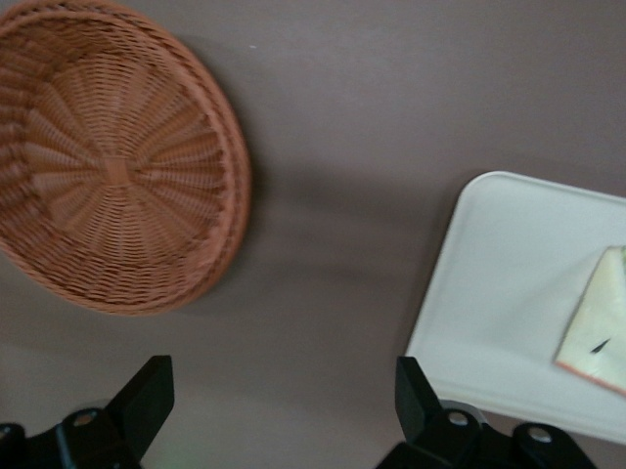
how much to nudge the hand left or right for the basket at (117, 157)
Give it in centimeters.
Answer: left by 19.0
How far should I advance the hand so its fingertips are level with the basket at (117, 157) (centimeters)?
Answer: 24.5
